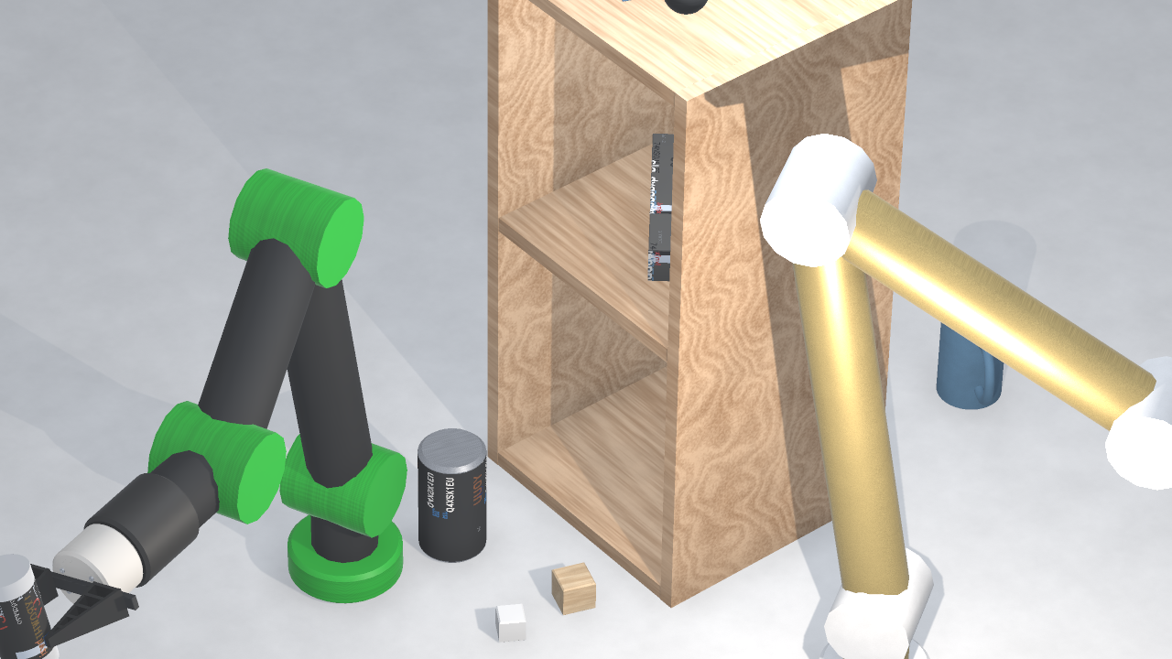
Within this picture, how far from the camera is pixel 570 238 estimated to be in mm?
4742

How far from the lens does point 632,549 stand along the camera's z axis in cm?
484.1

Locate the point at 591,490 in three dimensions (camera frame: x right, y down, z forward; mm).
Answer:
(6, 158, 4908)

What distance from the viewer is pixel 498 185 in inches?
186.62

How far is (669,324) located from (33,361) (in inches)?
31.56

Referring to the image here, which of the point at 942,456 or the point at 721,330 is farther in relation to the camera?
the point at 942,456

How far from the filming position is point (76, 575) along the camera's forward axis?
4294 millimetres

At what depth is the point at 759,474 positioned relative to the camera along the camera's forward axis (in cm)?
478.2

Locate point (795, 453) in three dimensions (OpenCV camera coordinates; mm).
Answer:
(201, 119, 4803)

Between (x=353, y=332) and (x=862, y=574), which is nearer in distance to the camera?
(x=862, y=574)

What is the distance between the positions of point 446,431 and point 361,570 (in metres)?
0.158

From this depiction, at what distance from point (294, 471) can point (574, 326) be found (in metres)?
0.351

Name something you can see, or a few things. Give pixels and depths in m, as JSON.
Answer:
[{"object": "can", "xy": [451, 495], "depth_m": 4.787}]

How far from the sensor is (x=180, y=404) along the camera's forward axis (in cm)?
441.6

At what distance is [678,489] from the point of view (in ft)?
15.449

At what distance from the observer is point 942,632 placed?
15.675ft

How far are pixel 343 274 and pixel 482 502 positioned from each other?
39.6cm

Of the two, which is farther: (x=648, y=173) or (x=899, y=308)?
(x=899, y=308)
